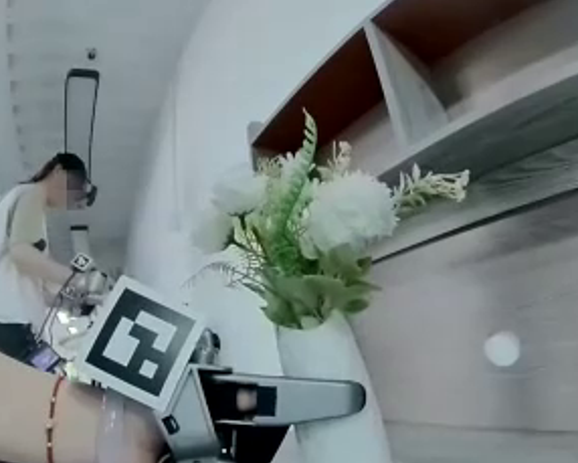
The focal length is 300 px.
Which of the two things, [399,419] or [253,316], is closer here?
[399,419]

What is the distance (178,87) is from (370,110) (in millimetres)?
1762

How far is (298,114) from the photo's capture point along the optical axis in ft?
1.773

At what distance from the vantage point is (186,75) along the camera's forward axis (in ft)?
5.943

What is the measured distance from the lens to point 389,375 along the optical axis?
17.27 inches

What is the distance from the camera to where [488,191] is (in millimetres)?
334

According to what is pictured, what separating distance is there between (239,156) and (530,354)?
3.074 feet

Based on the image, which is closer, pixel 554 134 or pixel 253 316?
pixel 554 134

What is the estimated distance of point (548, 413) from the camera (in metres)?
0.224

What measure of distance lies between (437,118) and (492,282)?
225 millimetres

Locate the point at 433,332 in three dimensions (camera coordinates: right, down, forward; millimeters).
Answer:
(203, 136, 383)

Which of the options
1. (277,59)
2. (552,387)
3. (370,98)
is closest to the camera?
(552,387)

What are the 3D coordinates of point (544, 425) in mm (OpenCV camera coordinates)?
(296, 210, 224)

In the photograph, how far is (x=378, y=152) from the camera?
1.683ft

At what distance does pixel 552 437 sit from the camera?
21.0 cm

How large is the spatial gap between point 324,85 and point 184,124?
1.357 m

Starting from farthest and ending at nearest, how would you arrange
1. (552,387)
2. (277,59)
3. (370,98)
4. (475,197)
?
(277,59) > (370,98) > (475,197) > (552,387)

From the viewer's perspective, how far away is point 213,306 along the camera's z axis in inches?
46.00

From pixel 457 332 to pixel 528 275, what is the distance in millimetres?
123

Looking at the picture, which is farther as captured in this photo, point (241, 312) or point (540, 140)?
point (241, 312)

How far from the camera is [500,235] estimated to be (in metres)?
0.323

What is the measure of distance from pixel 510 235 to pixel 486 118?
0.157 meters

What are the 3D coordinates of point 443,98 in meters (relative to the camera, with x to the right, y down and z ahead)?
(0.208, -0.206, 0.417)
